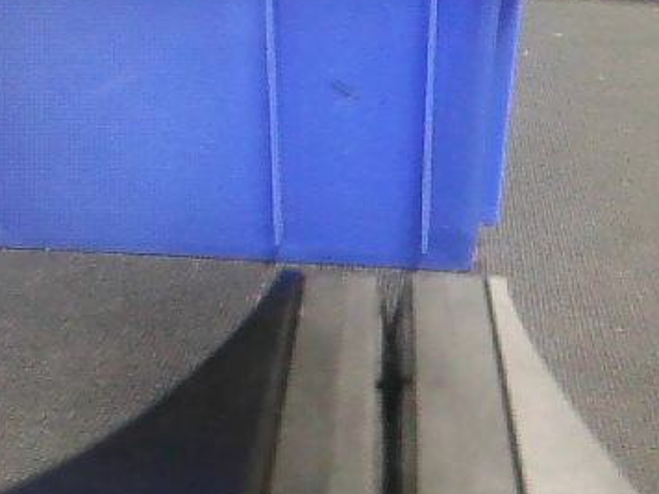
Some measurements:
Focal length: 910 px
Query: Pick the nearer of the spot at (367, 346) and the spot at (206, 350).
Result: The spot at (367, 346).
Query: Along the viewing direction, how far away is the tall blue plastic bin at (173, 52)?
Result: 37 cm.
Query: Depth to the spot at (210, 187), please.
Result: 40 cm.
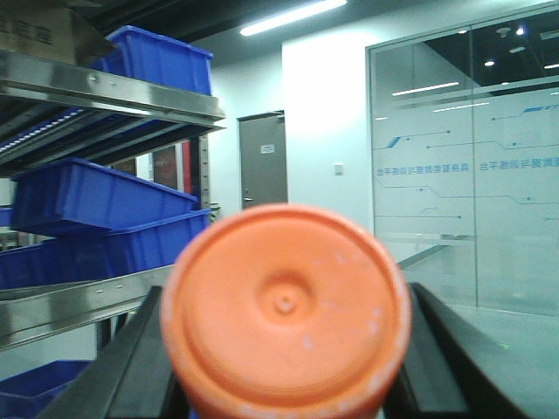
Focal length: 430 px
Query: Pick the nearer of the spot at (77, 304) and the orange capacitor at (287, 311).
Result: The orange capacitor at (287, 311).
Query: Along the viewing direction, how far away is the spot at (241, 298)?
Result: 8 cm.
Query: Depth to the spot at (262, 244), please.
Result: 9 cm.
